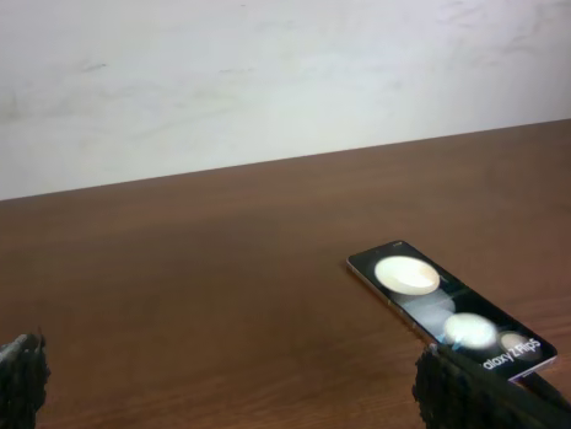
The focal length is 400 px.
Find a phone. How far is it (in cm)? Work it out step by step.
Location: (454, 317)
Opposite edges: (363, 252), (532, 372)
Size in the image = √((532 − 363)² + (372 − 252)²) = 207 px
Physical size ≈ 16.6 cm
Depth = focal length × physical size / size in the image = 400 × 16.6 / 207 = 32.1 cm
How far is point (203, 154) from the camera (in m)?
0.61
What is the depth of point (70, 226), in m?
0.51
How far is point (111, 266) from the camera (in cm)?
42.8
